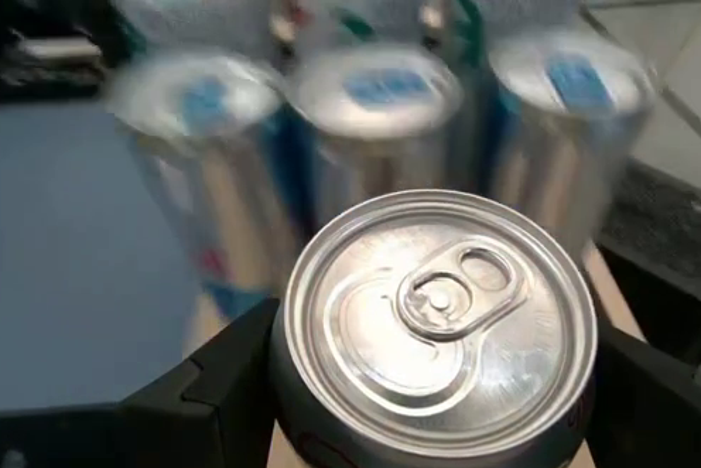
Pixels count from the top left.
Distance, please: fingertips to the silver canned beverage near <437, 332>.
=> approximately 1.2 inches
